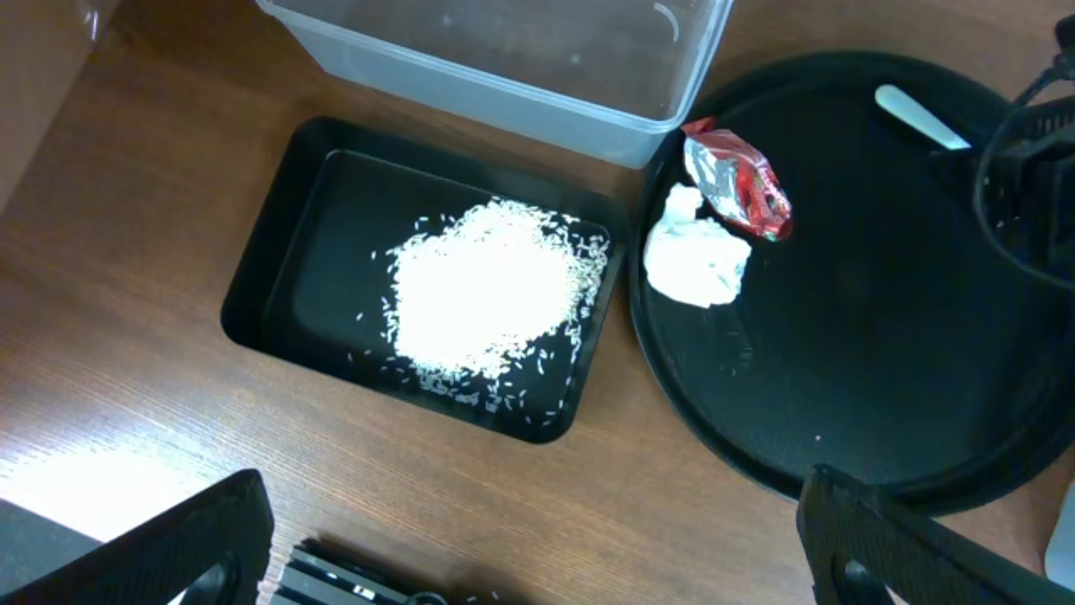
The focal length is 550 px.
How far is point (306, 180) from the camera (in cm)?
44.1
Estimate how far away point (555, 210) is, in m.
0.44
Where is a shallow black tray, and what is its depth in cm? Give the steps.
Location: (363, 178)
Edge pixels: (258, 216), (598, 330)
Apparent size = √((598 - 258)² + (330 - 216)²) = 359 px
Physical size ≈ 27.2 cm
Distance = focal length · physical size / apparent size = 550 · 27.2 / 359 = 41.7 cm
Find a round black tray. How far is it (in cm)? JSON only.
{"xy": [879, 367], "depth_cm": 41.4}
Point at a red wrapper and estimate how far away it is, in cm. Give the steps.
Location: (729, 168)
Edge pixels: (696, 122), (780, 239)
Apparent size = √((780 - 696)² + (239 - 122)²) = 144 px
Physical size ≈ 11.3 cm
Distance = focal length · physical size / apparent size = 550 · 11.3 / 144 = 43.2 cm
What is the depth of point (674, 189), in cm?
42.0
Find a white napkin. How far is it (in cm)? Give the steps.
Location: (696, 257)
Edge pixels: (653, 228), (744, 273)
Apparent size = √((744 - 653)² + (273 - 228)²) = 102 px
Physical size ≈ 7.5 cm
Distance = focal length · physical size / apparent size = 550 · 7.5 / 102 = 40.4 cm
